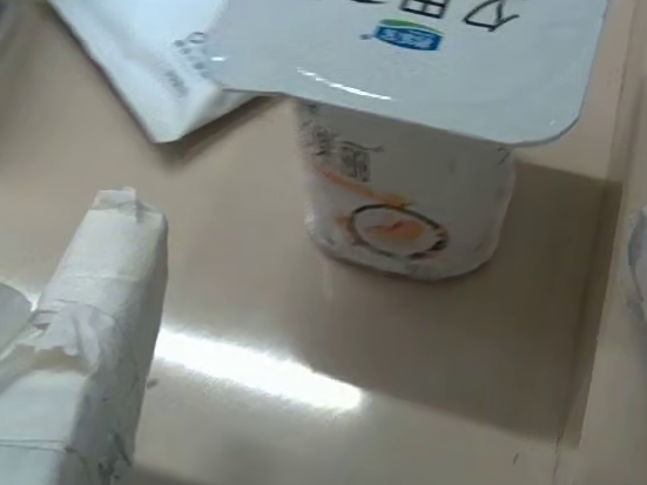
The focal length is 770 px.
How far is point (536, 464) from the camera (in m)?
0.146
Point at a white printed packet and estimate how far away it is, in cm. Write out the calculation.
Position in the image: (415, 14)
Opposite edges: (222, 13), (580, 106)
Size in pixels = √((580 - 222)² + (106 - 13)²) = 370 px
Actual size ≈ 6.1 cm
Depth = focal length · actual size / size in pixels = 770 · 6.1 / 370 = 12.7 cm
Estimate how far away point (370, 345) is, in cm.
16.2
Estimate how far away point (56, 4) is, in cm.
22.0
